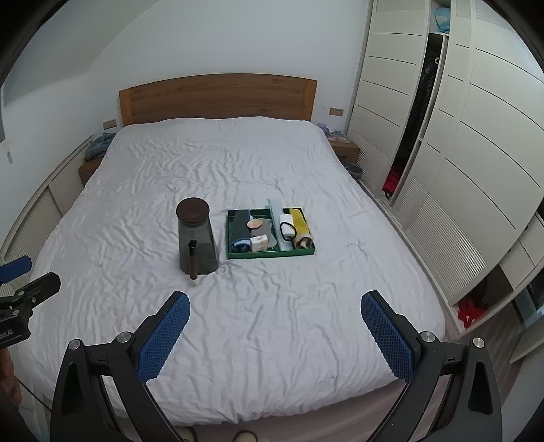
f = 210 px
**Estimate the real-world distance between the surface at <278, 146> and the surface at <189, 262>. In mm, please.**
Just about 1022 mm.

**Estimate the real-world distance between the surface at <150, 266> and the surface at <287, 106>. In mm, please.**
Just about 1753 mm.

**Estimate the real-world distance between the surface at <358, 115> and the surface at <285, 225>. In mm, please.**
Just about 1684 mm.

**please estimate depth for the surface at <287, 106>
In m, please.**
It's roughly 1.714 m from the lens.

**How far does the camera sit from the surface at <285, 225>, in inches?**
Somewhere near 32.4 in.

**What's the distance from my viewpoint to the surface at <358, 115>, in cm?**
Roughly 176.9 cm from the viewpoint.

